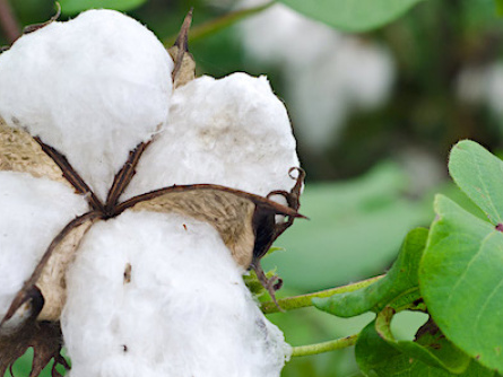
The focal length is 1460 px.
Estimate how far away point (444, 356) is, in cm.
26.7
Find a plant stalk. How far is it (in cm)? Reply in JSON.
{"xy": [311, 297], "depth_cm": 27.1}
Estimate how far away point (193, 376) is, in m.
0.246
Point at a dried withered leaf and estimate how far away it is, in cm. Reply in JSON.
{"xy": [1, 364], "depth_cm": 25.4}
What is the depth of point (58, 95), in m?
0.255
